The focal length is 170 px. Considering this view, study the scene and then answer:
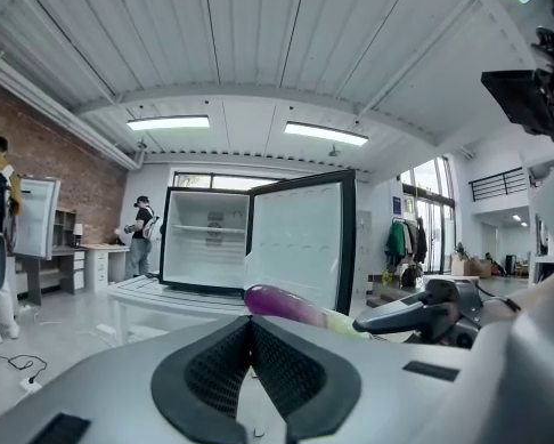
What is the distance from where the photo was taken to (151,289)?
2.046 ft

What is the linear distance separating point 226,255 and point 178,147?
3423 millimetres

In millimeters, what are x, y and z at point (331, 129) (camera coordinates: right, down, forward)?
(747, -1228, 2178)

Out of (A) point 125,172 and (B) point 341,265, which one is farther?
(A) point 125,172

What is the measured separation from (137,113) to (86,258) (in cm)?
251.3

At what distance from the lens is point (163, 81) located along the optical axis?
60.73 inches

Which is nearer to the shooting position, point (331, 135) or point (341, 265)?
point (341, 265)

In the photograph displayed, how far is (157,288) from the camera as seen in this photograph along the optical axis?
0.659m

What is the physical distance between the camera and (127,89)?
4.807ft

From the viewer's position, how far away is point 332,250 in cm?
50.8

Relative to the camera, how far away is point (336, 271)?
0.487m

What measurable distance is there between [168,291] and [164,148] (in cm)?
372.9

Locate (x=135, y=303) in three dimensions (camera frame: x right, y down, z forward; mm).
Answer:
(-569, 331, 511)

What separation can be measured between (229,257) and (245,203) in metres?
0.322

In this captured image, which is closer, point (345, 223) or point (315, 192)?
point (345, 223)

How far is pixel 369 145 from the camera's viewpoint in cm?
297.7

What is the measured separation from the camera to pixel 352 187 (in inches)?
19.51
